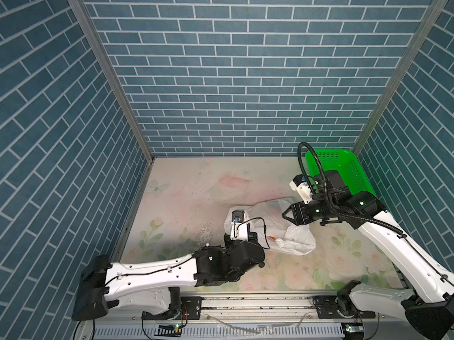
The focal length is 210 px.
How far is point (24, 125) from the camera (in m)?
0.542
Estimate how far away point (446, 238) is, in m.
0.701
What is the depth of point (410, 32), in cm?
79.6
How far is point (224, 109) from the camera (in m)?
1.039
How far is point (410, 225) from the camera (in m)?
0.846
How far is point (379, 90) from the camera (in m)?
0.966
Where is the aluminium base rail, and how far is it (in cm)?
(226, 321), 73.2 cm
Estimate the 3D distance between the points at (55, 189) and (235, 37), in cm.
78.9
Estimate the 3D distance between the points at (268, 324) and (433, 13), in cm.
120.8
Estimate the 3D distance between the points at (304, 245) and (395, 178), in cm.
54.6
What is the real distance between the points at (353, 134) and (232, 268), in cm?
101.4
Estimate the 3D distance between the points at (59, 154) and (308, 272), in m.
0.957
